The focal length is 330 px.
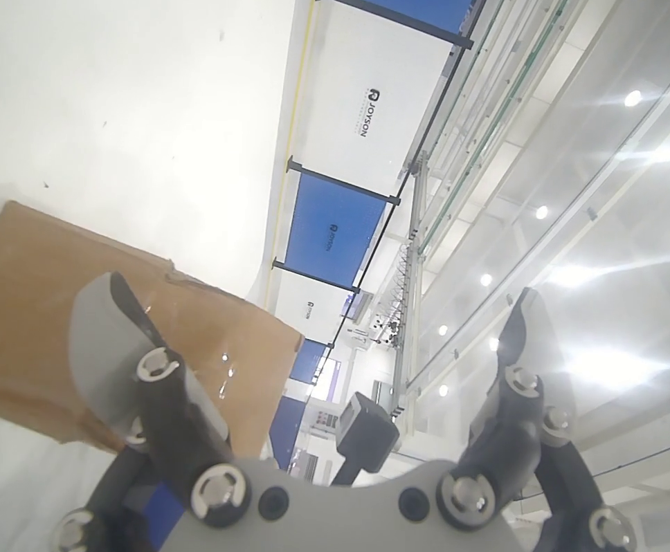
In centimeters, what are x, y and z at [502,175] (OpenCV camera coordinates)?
(278.5, -167.8, 537.1)

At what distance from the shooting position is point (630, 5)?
10.925 ft

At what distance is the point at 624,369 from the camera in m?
4.24

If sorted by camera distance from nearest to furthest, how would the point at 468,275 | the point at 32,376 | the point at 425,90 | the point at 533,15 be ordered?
the point at 32,376
the point at 425,90
the point at 533,15
the point at 468,275

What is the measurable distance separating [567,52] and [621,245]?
2.62 meters

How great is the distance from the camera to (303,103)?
296.8 cm

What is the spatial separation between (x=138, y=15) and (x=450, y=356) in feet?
21.75

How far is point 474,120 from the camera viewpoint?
5037 millimetres

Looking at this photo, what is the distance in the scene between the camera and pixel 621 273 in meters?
4.03

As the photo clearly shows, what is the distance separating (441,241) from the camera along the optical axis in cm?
619.5

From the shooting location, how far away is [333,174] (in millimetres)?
3329

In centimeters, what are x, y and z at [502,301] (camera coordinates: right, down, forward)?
(277.4, 43.1, 537.4)

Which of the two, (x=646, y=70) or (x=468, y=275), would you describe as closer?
(x=646, y=70)

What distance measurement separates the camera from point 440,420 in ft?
20.90

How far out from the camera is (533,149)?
15.980 feet

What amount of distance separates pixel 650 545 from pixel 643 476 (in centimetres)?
92.5

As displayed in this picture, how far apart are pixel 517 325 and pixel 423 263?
6575mm

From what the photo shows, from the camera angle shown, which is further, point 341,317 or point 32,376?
point 341,317

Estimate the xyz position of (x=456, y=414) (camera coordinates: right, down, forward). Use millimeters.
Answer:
(2316, 2635, 6191)

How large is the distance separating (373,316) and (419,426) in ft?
7.89

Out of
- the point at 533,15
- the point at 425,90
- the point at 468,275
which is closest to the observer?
the point at 425,90

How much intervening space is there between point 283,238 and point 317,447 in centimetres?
421.4

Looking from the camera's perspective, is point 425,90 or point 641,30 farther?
point 641,30
